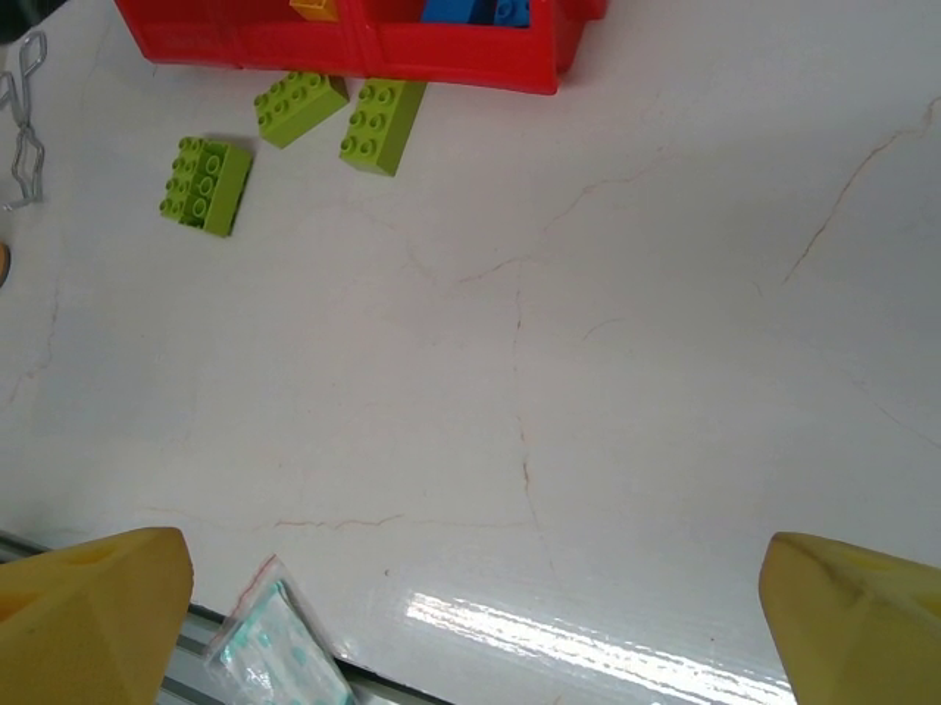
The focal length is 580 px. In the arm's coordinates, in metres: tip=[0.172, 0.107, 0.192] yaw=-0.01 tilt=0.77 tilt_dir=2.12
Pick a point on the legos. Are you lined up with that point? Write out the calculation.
Legos: at (300, 107)
Spot straight below the gripper: (665, 491)
Error right in the image ≈ -0.211 m
Error up in the image ≈ 0.237 m
Image right, in the arm's axes = (cos(yaw), sin(yaw)) = (cos(-0.01), sin(-0.01)) = (1.000, -0.010)
Image up, in the arm's axes = (-sin(yaw), cos(yaw)) = (0.010, 1.000)
Move = error right × image right + error up × image up = -0.211 × (1.000, -0.010) + 0.237 × (0.010, 1.000) = (-0.209, 0.239) m
Goal = tip + move = (0.172, 0.107) + (-0.209, 0.239) = (-0.037, 0.346) m
Distance to move = √((-0.209)² + 0.239²) = 0.317 m
Lined up (within 0.02 m)? 0.317 ≥ 0.02, so no
